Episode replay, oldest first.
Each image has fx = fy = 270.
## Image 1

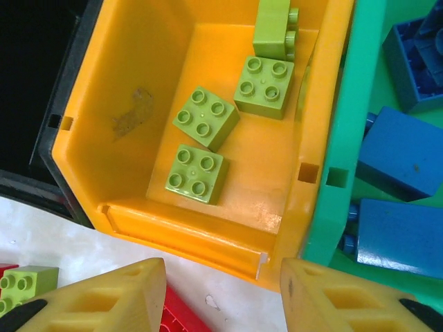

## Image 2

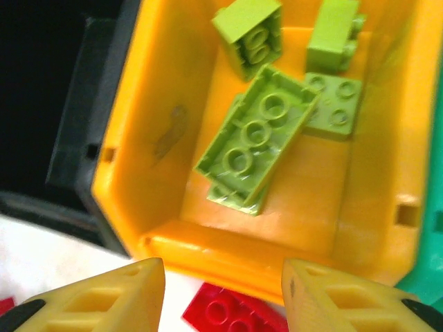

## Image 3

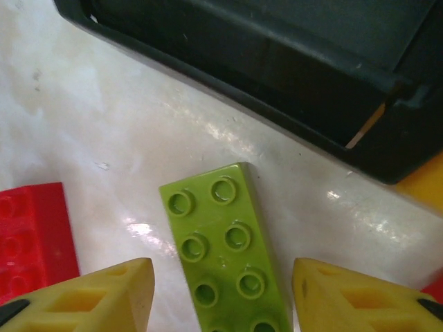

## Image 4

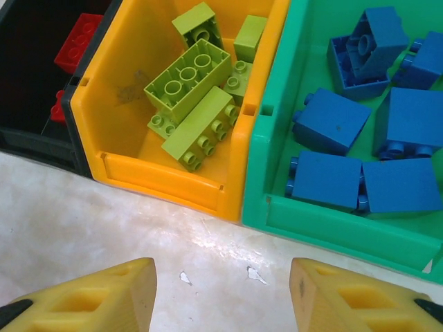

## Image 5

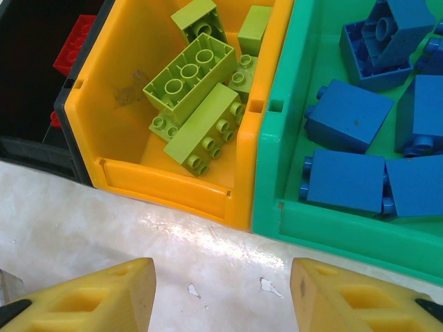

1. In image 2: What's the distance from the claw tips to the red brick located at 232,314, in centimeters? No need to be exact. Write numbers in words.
Seven centimetres.
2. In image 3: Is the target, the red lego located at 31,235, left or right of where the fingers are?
Left.
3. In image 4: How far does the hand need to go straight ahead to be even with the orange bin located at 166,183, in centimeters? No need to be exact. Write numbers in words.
Ten centimetres.
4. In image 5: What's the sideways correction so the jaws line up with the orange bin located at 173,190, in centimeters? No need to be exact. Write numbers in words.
Left three centimetres.
